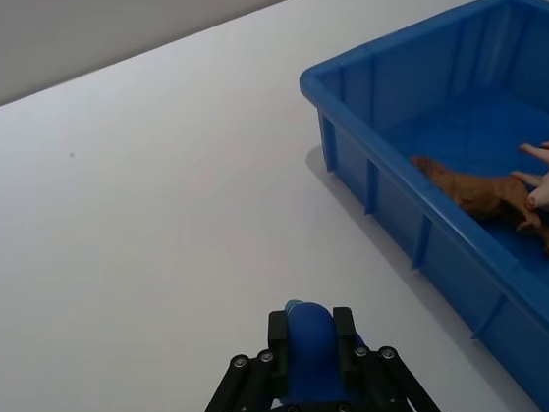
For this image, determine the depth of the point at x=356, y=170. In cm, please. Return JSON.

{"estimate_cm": 22.1}

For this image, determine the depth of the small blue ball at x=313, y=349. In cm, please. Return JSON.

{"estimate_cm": 16.1}

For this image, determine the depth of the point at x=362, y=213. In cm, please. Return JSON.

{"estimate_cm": 23.9}

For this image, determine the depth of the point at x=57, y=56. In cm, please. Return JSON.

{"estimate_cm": 38.6}

